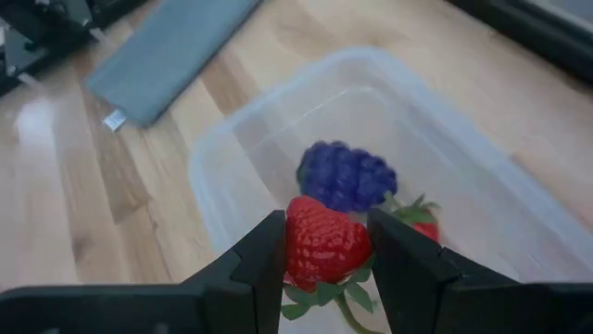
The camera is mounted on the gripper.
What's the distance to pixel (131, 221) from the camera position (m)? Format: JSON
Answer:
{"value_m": 0.263}
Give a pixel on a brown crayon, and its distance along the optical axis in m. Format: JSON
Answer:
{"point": null, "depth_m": null}
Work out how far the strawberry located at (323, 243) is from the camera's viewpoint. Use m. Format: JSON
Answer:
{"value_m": 0.095}
